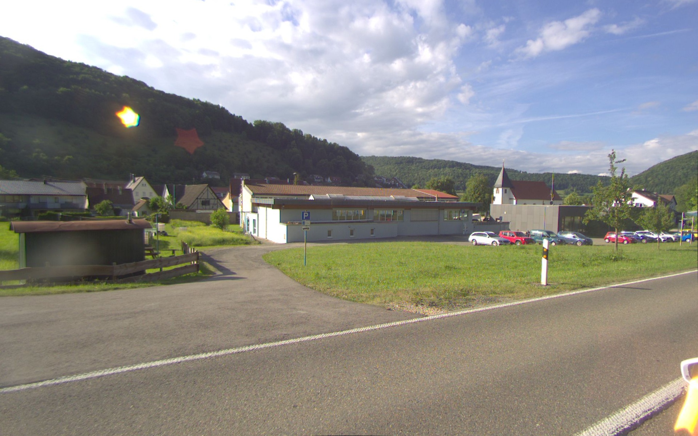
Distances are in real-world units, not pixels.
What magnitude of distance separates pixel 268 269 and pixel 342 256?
6959 millimetres

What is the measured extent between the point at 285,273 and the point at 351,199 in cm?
3265

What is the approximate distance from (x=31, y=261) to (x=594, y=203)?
33442mm

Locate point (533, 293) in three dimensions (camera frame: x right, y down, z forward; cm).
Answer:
(377, 146, 743)

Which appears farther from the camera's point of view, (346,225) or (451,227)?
(451,227)

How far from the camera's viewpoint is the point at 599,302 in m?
6.67

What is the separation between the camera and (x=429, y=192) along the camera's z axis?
75913mm

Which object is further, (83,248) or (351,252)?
(351,252)

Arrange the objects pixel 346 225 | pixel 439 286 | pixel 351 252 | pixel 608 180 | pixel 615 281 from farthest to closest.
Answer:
pixel 346 225, pixel 608 180, pixel 351 252, pixel 615 281, pixel 439 286

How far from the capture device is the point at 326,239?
40533 millimetres

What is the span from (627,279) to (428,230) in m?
43.7

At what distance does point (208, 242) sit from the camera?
117 feet

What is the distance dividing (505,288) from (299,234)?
34404 mm

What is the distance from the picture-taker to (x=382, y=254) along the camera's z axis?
22.2 m

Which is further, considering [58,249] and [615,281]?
[58,249]

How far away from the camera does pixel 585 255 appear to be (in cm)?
1834

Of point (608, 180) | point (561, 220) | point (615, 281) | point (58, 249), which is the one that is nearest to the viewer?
point (615, 281)

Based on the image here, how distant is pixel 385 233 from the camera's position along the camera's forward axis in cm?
4768

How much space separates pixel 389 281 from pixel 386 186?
6790 centimetres

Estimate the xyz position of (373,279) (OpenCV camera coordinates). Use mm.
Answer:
(661, 1698, 10724)

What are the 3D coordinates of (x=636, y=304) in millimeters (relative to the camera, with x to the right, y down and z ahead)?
(5171, 1468, 6502)

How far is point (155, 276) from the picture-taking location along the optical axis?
1300cm

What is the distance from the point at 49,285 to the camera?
31.7 ft
